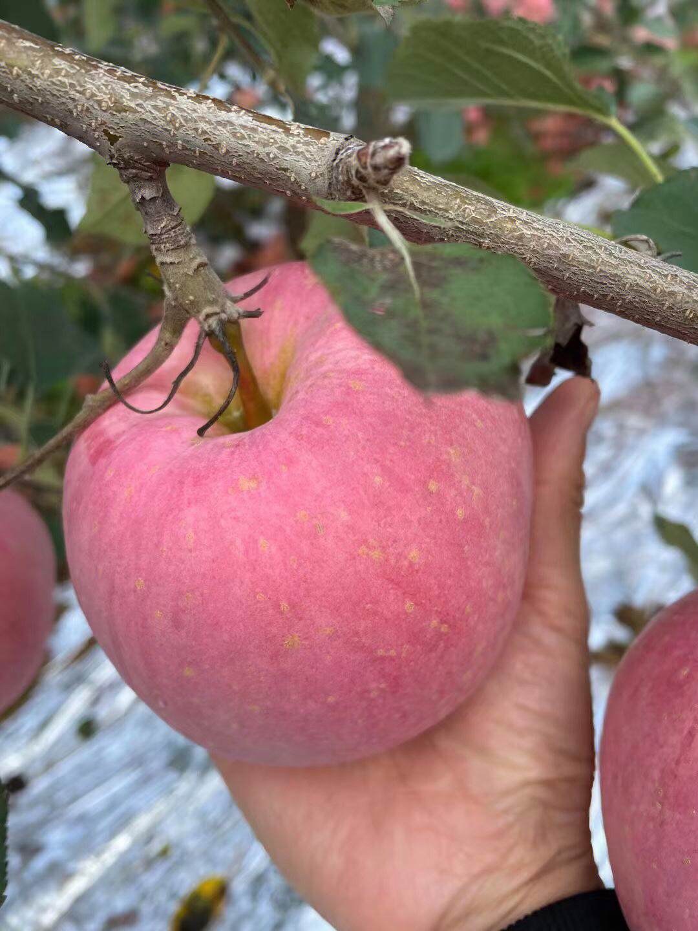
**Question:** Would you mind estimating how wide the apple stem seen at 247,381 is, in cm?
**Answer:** 0.4 cm

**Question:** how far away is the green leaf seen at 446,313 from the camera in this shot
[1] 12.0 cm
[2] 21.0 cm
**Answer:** [2] 21.0 cm

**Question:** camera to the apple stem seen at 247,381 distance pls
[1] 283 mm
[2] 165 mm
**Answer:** [1] 283 mm

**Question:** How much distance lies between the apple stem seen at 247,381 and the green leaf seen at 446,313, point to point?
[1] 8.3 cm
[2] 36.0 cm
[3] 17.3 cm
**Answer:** [1] 8.3 cm

